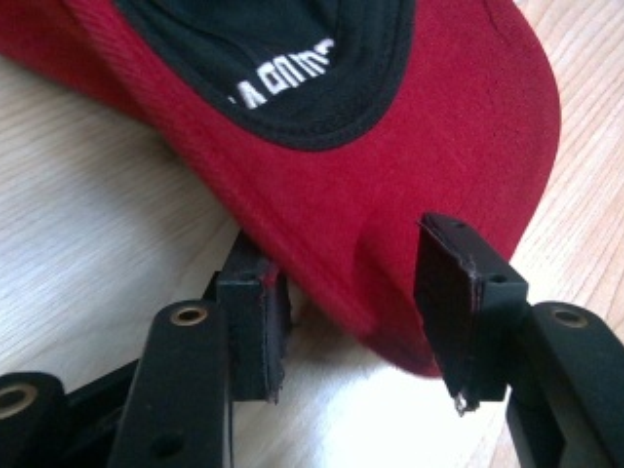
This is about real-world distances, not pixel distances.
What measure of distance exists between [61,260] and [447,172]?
0.451 ft

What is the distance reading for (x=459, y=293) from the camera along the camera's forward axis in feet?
0.263

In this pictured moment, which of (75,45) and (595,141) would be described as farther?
(595,141)

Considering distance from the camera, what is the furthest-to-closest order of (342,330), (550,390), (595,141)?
(595,141)
(342,330)
(550,390)

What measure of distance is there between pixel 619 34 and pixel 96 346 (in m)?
0.301

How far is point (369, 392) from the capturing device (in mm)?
134

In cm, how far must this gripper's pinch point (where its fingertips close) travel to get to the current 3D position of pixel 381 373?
4.6

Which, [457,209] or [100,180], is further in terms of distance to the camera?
[457,209]

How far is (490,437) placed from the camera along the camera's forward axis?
139 mm

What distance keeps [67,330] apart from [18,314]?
0.52 inches

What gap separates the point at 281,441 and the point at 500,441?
74mm

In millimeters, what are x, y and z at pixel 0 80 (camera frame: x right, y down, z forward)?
(-100, -49, 135)

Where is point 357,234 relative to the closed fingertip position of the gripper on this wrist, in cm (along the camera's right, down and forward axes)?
(0.4, -0.7, 1.8)

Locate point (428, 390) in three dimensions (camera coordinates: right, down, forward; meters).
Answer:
(0.038, 0.052, 0.139)

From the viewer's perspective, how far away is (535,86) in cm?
19.9

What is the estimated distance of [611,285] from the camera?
6.84 inches

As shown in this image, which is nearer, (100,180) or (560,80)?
(100,180)

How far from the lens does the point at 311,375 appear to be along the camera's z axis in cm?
13.1

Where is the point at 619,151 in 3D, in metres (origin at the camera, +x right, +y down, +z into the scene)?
(0.150, -0.041, 0.204)

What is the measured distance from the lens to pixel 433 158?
0.547ft

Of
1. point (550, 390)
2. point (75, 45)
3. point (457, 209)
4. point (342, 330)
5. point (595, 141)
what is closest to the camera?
point (550, 390)

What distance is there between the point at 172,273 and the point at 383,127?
0.095 meters

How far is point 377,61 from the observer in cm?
17.2

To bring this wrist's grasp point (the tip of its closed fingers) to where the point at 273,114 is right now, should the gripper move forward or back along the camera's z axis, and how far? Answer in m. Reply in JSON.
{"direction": "forward", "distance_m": 0.028}

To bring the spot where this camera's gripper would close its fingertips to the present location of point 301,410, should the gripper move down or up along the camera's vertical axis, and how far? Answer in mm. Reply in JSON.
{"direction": "down", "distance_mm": 45}

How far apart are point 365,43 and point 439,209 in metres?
0.075

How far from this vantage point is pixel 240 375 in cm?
7.9
